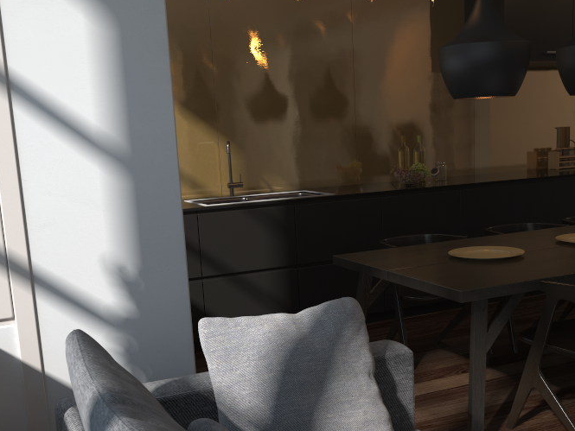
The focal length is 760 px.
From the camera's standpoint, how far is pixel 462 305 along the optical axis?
544 cm

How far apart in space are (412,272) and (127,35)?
1.63 metres

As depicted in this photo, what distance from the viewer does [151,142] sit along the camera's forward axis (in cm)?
228

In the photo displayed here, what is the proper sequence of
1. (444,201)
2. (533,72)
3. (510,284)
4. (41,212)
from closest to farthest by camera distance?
(41,212) < (510,284) < (444,201) < (533,72)

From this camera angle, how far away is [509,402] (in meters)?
3.50

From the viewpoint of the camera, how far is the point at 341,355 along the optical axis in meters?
2.00

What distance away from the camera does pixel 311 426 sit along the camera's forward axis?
6.15 feet

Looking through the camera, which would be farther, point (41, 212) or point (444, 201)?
point (444, 201)

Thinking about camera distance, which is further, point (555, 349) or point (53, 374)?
point (555, 349)

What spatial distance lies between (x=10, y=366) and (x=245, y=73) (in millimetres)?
3531

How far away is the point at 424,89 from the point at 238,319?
430 cm

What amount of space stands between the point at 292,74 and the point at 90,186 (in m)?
3.46

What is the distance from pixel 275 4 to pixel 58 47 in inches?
136

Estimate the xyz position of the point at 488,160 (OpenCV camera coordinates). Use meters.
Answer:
(1.64, -0.45, 6.24)

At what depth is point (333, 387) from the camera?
195 centimetres

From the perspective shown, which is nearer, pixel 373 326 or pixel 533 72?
pixel 373 326

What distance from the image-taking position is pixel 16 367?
2.17 metres

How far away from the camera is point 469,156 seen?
6164 mm

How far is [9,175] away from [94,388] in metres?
0.91

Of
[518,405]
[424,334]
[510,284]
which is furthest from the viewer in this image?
[424,334]

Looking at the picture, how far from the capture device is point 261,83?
5.42 metres

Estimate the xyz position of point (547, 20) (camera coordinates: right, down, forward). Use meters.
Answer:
(1.94, -1.45, 5.77)

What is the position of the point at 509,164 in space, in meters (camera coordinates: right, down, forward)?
(1.84, -0.42, 6.33)
